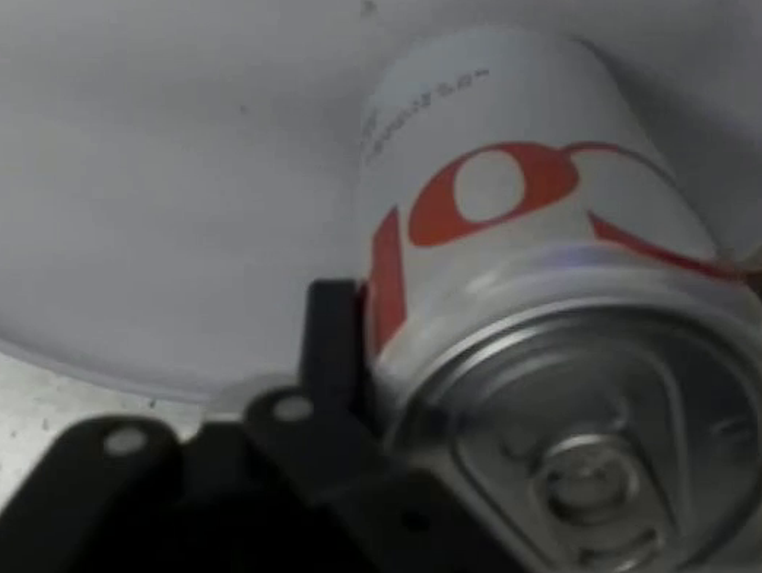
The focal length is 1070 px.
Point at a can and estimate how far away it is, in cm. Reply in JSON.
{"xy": [580, 374], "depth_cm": 13.5}
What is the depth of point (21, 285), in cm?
23.4
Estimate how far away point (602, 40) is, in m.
0.215
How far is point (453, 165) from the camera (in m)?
0.165
